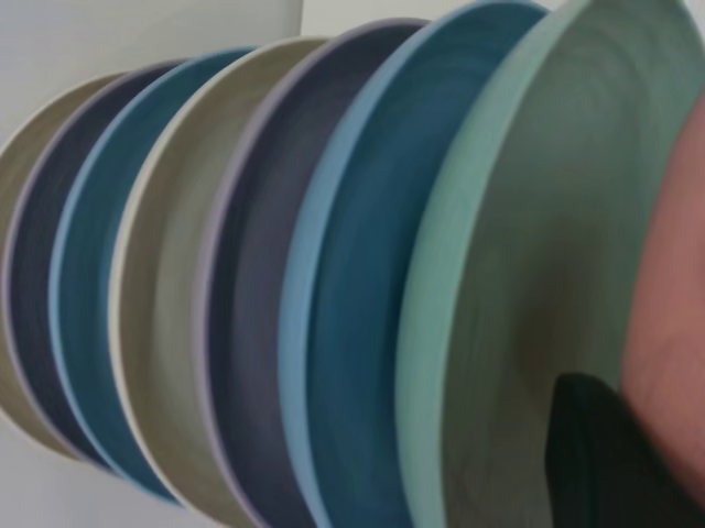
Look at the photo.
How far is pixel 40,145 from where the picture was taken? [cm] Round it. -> ~29 cm.
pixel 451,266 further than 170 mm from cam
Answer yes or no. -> No.
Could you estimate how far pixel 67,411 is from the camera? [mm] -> ~263 mm.
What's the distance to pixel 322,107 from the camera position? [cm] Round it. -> ~21 cm.
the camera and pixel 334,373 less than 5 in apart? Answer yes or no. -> No.
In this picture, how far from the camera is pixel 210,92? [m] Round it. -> ~0.22 m.
